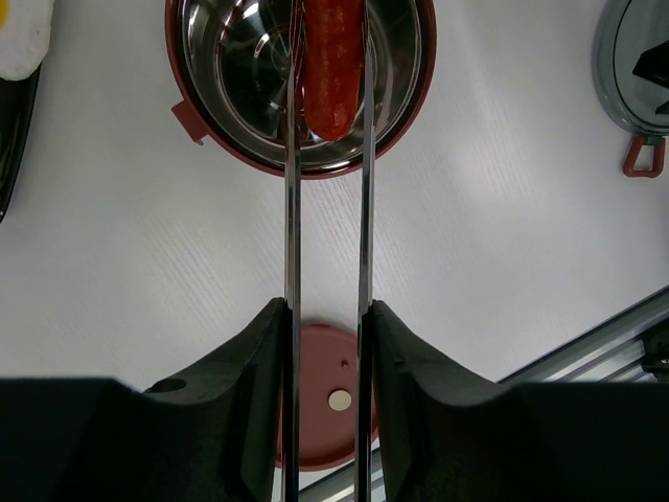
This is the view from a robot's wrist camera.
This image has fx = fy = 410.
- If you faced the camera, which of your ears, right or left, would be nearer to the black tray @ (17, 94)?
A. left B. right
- B
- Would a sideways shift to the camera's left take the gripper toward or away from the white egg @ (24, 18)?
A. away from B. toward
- B
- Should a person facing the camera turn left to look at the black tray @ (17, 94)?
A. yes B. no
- B
